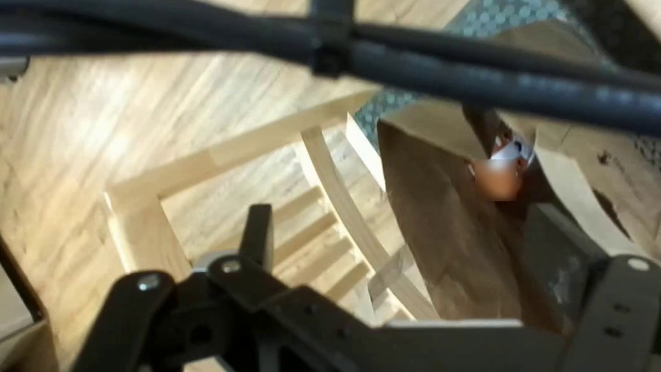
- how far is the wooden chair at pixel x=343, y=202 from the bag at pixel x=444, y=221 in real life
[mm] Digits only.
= 288
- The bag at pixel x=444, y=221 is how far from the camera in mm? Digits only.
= 425
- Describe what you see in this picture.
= Beyond my black gripper and a dark cable, there is a pale wooden chair-like frame with slats on a wood-look floor, next to an open brown paper bag with a small orange-brown and white object in it.
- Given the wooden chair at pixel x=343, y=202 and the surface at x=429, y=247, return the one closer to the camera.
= surface at x=429, y=247
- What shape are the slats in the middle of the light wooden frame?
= They are long, narrow strips.
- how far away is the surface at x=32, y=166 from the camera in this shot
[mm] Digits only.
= 2449
